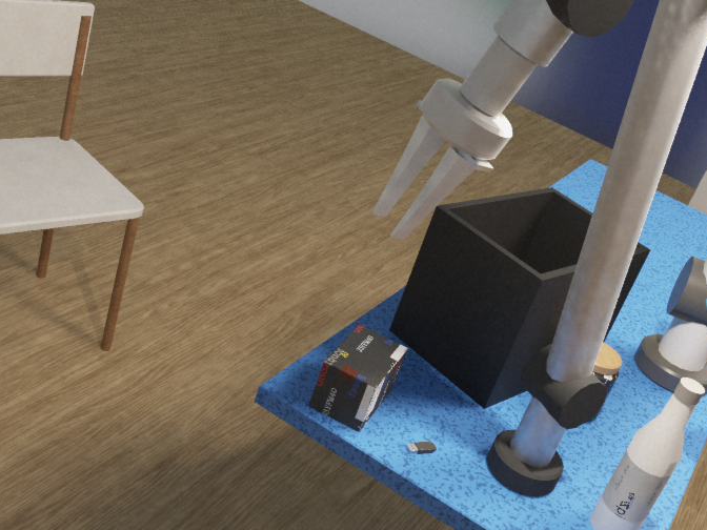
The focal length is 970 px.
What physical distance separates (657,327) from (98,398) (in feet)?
4.830

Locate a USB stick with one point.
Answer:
(421, 447)

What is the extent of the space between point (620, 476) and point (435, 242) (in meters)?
0.418

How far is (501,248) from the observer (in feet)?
4.346

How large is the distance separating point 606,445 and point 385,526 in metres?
1.176

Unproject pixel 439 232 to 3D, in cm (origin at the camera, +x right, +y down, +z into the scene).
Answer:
(12.3, -4.6, 138.9)

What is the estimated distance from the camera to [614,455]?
137.4 centimetres

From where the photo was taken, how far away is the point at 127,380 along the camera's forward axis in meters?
2.659

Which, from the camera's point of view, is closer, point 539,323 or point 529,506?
point 529,506

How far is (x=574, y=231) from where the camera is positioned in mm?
1563

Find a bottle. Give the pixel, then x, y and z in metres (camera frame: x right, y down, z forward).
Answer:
(647,464), at (0.351, 0.238, 1.151)

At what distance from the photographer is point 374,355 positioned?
1.275m

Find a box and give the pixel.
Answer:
[357, 378]

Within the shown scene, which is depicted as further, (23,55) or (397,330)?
(23,55)

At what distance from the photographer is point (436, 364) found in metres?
1.430

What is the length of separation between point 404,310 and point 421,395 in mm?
152

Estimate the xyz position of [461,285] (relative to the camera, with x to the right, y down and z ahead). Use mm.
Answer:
(153, 29, 1374)

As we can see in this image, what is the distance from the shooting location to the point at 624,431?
1436 millimetres

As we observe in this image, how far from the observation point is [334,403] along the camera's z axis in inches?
49.08

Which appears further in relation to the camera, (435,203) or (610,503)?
(610,503)
